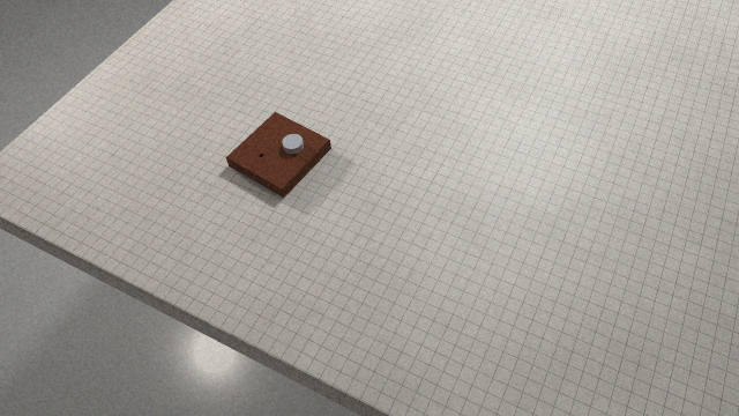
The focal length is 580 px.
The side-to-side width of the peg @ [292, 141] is 0.7 inches.
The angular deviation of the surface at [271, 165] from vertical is 90°.
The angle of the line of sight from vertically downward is 36°.
